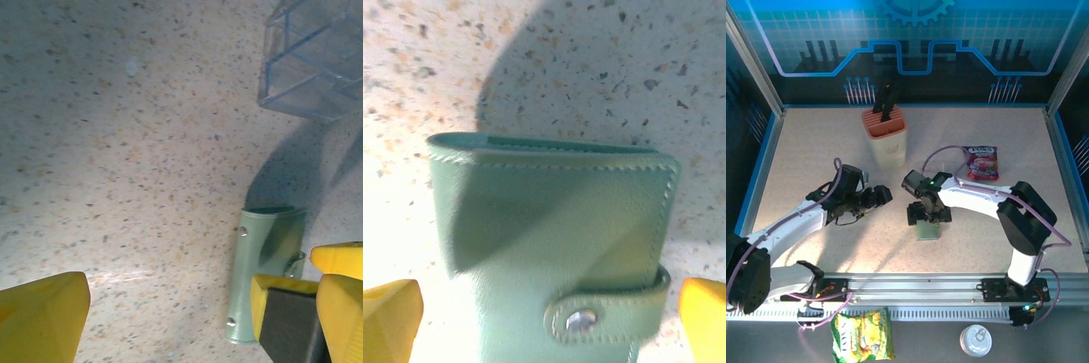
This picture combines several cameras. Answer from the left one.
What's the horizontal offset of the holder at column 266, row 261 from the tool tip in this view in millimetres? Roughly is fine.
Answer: right by 49
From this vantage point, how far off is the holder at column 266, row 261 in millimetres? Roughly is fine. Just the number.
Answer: 225
